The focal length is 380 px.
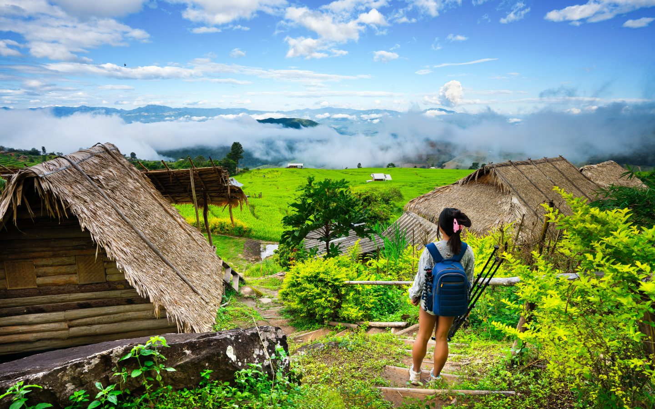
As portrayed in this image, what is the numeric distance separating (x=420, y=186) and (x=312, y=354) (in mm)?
35269

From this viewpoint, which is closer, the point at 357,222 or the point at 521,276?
the point at 521,276

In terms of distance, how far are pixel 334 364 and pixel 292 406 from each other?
3.50 feet

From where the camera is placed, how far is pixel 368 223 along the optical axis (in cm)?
855

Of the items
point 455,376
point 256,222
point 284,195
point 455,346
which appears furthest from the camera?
point 284,195

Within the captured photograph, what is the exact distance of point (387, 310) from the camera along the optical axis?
19.8ft

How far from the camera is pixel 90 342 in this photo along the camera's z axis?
17.1 ft

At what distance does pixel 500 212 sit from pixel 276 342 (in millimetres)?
11988

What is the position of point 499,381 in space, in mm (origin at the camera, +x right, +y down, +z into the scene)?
(1336, 1375, 2957)

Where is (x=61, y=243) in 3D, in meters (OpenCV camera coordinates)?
(-3.42, 0.51, 4.91)

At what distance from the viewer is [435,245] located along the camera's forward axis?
2.97 metres

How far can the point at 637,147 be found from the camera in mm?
58906

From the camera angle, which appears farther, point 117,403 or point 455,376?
point 455,376

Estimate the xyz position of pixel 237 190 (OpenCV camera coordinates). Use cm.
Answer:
(-240, -38, 1015)

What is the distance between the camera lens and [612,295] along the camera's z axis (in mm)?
2043

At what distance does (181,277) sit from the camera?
237 inches

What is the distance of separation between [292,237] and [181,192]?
4.48m

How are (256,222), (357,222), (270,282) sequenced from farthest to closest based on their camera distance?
(256,222)
(270,282)
(357,222)

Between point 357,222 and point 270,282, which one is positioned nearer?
point 357,222

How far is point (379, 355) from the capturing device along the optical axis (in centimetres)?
384

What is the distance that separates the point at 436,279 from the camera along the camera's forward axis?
2.88m

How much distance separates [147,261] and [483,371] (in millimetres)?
4437

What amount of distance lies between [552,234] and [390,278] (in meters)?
4.75
